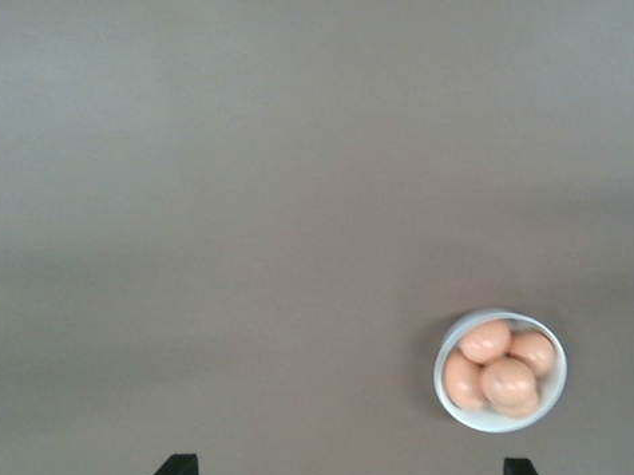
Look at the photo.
The brown egg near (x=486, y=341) stays where it is. Does the bowl near (x=483, y=419) need to move up or down in the image to get there?
Answer: Up.
Is the gripper located right or left of the bowl near (x=483, y=419) in the camera view?
Answer: Left.
From the brown egg, is the gripper toward the left or right edge of the image?
Answer: Left.
If the gripper moves 50 cm forward, will its fingertips overshoot the bowl near (x=483, y=419)? True or false?
Answer: True.
